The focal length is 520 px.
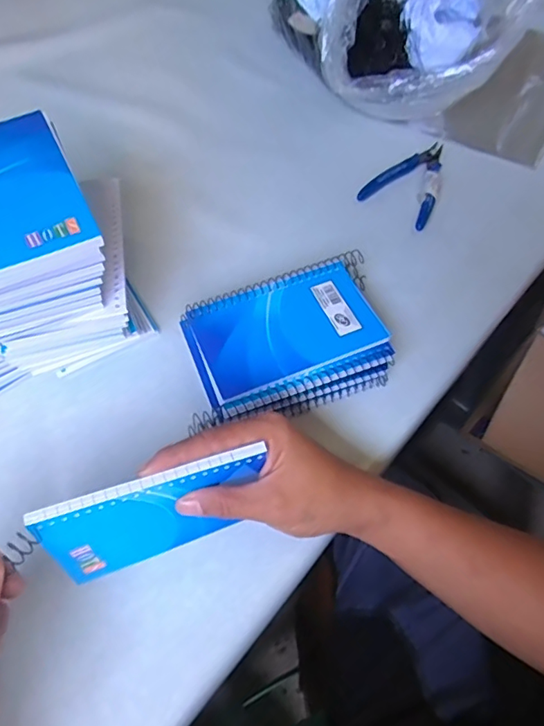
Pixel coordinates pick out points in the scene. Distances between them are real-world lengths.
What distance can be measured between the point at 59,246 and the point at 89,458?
0.492 feet

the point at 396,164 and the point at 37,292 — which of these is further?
the point at 396,164

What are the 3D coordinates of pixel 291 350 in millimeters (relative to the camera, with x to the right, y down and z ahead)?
(14, -9, 372)

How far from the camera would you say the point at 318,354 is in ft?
1.226

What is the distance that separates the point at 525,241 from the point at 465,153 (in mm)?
107

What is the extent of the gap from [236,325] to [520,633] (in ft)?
0.879

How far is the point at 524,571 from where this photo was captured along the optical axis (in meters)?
0.304

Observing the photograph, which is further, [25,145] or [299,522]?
[25,145]

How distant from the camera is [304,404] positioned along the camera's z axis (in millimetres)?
378

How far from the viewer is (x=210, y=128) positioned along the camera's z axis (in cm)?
55.3

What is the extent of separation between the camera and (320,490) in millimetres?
296

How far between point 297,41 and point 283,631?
1007 mm

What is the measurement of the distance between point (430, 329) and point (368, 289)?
62 millimetres

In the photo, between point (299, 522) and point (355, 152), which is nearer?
point (299, 522)

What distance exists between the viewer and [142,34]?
0.642 m

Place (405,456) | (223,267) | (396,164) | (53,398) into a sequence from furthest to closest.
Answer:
(405,456), (396,164), (223,267), (53,398)

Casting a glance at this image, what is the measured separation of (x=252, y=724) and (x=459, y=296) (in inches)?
33.98

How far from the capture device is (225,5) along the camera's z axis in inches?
25.65

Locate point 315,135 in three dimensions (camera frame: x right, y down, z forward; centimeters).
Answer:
(4.5, -23.6, 53.7)

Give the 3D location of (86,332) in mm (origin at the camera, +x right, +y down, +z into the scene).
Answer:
(-127, -21, 355)

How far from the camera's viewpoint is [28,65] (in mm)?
625

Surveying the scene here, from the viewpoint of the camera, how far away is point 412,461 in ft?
3.157

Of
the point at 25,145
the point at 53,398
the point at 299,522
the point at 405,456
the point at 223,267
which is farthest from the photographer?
the point at 405,456
